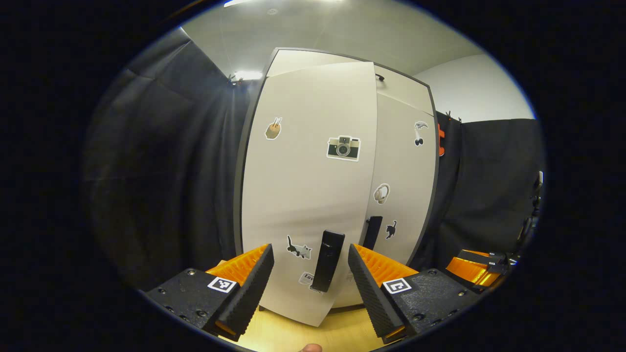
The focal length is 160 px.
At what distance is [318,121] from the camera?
6.12 inches

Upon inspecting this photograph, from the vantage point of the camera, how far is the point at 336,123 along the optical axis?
15.0 centimetres

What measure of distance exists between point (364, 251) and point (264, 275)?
9.0cm

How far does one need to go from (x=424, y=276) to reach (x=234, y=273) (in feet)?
0.405

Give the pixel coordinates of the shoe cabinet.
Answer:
(337, 186)

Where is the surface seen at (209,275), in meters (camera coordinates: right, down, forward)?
(-0.064, 0.068, 0.062)

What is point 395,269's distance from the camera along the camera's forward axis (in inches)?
3.28

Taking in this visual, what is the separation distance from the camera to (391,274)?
8.0 cm

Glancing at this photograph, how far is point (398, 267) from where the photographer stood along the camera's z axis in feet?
0.277

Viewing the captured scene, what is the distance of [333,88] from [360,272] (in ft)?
0.678

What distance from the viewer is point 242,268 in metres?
0.089

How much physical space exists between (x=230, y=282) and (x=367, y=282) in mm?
85

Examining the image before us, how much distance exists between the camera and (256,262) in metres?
0.102

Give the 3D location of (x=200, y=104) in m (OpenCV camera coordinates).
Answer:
(-0.500, -0.374, 0.486)

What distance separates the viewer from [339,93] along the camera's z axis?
14.8 centimetres
